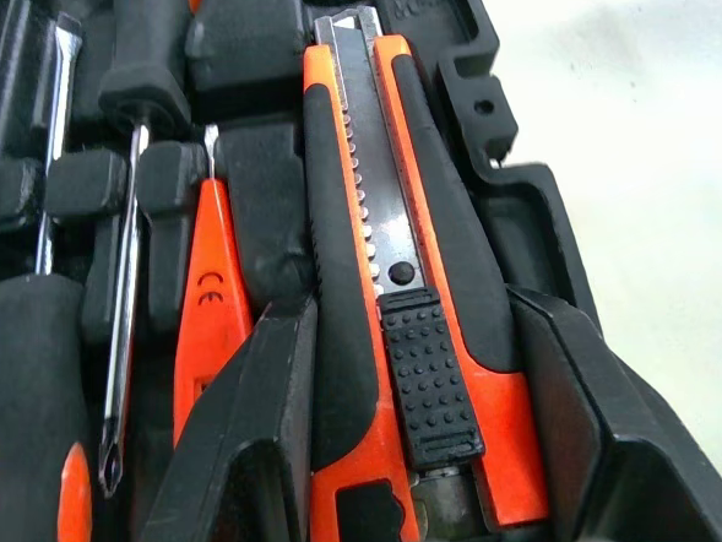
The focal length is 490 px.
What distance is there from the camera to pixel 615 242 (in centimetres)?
12.5

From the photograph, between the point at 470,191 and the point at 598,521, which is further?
the point at 470,191

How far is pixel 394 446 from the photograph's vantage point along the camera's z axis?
0.271 feet

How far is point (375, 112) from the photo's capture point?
0.13 m

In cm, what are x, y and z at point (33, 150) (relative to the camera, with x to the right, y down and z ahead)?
(-8.5, -3.1, 12.6)

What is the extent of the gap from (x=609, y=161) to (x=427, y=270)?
73 mm

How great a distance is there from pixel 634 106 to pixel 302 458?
139 mm

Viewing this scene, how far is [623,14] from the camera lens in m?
0.16

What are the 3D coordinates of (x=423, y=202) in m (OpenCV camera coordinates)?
(0.014, -0.015, 0.108)

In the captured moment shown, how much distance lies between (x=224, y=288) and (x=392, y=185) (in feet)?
0.15

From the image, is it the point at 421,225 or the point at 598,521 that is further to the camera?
the point at 421,225

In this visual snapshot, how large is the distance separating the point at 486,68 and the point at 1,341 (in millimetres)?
126

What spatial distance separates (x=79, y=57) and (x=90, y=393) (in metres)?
0.10

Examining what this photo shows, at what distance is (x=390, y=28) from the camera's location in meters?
0.13

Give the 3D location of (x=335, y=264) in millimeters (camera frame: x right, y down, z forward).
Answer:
(-5, -1, 102)

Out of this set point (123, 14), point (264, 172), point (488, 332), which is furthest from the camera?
point (123, 14)

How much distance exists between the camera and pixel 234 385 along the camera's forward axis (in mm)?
73

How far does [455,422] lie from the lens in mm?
82

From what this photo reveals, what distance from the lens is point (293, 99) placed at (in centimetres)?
13.4

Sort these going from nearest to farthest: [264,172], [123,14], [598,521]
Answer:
[598,521] < [264,172] < [123,14]

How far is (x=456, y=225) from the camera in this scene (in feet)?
0.34

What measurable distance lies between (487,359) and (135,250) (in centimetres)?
8.0

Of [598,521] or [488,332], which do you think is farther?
[488,332]
